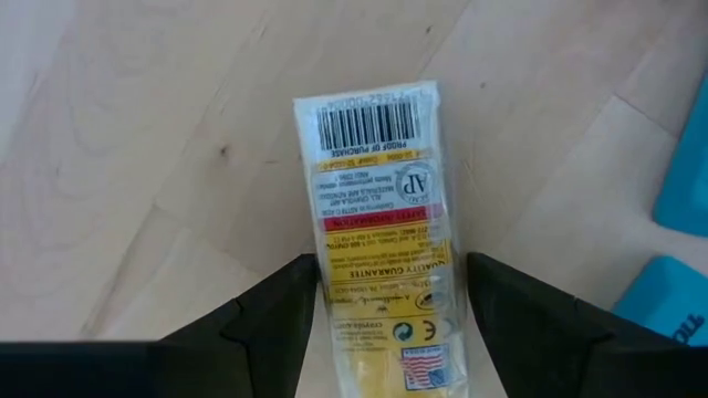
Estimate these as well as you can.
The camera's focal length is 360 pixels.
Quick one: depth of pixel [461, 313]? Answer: 0.097 m
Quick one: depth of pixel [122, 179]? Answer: 0.098 m
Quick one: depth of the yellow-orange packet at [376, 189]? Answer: 0.089 m
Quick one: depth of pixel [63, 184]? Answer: 0.099 m
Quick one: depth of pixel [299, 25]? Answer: 0.091 m
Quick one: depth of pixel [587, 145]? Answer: 0.092 m
